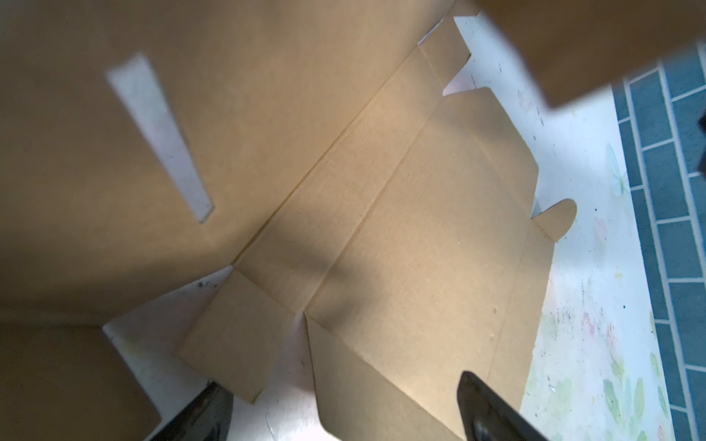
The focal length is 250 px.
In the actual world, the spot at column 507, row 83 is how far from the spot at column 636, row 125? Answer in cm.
42.8cm

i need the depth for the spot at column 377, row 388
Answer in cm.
13.7cm

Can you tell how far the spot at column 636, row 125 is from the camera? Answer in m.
0.463m

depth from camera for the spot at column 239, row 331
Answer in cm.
10.9cm

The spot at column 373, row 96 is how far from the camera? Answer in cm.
16.3cm

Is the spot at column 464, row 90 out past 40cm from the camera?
no

